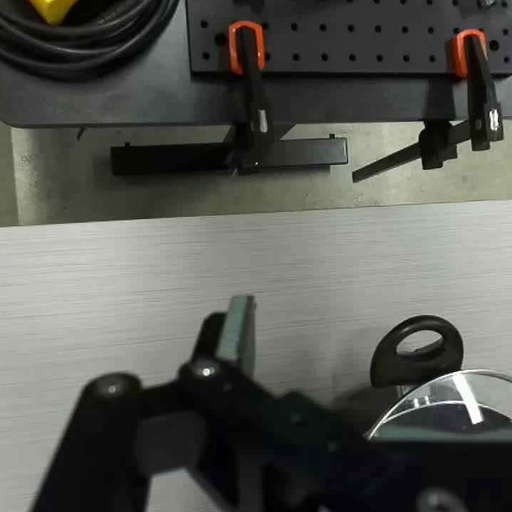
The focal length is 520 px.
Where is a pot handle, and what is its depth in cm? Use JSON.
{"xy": [418, 369], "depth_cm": 45.4}
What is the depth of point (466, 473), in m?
0.089
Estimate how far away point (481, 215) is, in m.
0.578
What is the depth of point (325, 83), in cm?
51.8
